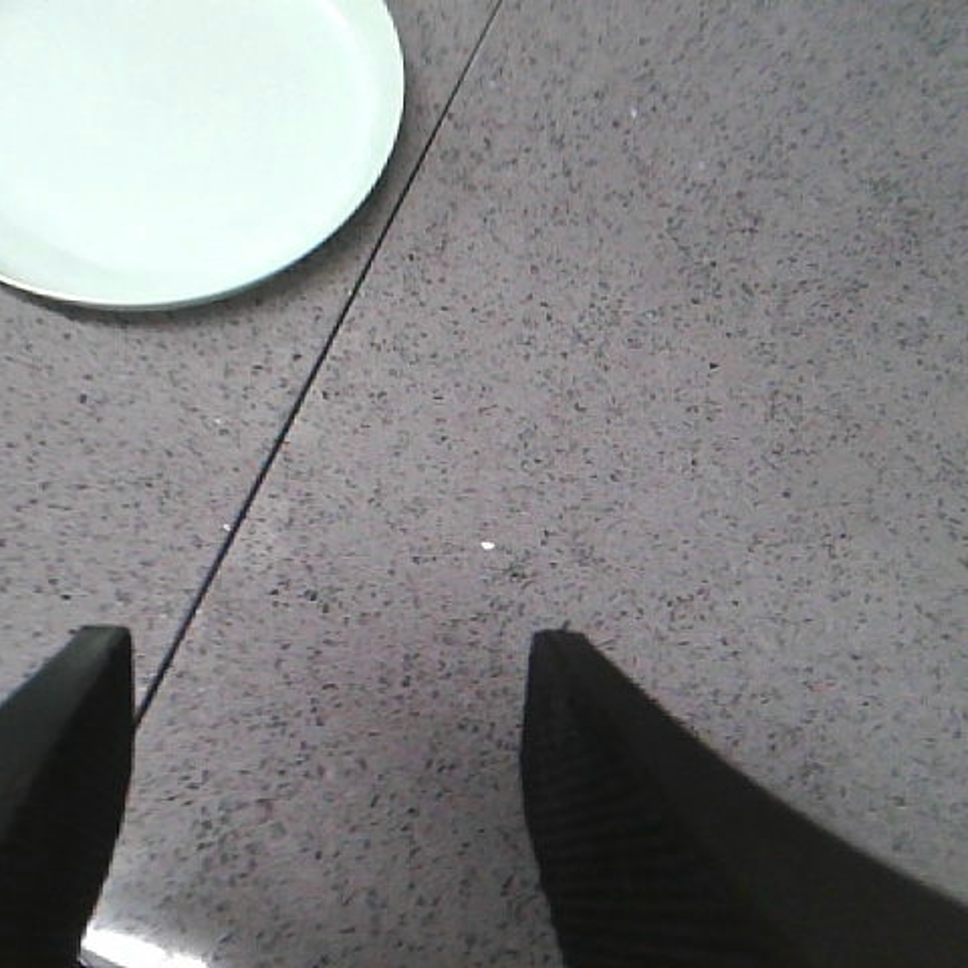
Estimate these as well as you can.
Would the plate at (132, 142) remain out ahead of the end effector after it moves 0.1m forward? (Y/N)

Y

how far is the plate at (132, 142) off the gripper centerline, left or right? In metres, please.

0.071 to the left

